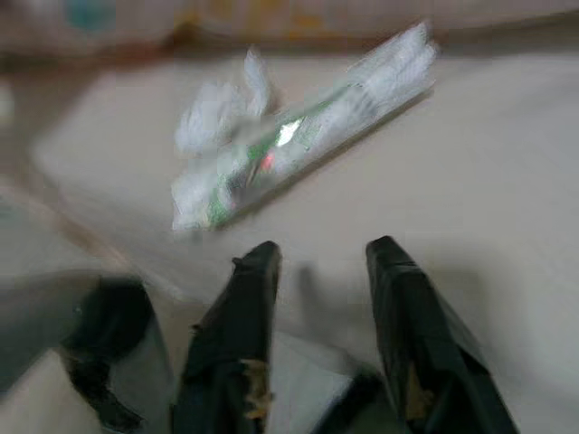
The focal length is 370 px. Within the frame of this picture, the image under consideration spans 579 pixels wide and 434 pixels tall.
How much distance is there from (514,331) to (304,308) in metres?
0.090

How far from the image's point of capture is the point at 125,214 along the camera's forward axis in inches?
9.80

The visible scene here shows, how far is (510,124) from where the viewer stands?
15.7 centimetres

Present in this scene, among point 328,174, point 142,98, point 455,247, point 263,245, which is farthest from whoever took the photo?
point 142,98

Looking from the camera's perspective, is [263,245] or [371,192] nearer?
[263,245]

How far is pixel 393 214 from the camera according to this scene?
0.521 feet

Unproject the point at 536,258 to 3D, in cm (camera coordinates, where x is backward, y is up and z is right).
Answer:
(-13.4, -1.6, 9.1)

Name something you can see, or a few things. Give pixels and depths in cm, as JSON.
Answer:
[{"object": "wrapper", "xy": [308, 136], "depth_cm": 16.1}]

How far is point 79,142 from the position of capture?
26.3 cm

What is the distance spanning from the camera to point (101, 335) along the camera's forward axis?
0.362m

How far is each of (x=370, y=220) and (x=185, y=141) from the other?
0.102m

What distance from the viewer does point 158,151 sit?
0.227m

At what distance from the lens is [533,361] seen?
12.7 centimetres

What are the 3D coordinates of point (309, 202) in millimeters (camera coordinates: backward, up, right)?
(-176, 5, 10)

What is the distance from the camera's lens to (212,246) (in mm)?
203

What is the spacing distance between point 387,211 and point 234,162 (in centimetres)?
7.1

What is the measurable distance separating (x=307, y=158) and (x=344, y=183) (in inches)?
0.87

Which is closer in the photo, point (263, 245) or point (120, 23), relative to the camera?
point (263, 245)
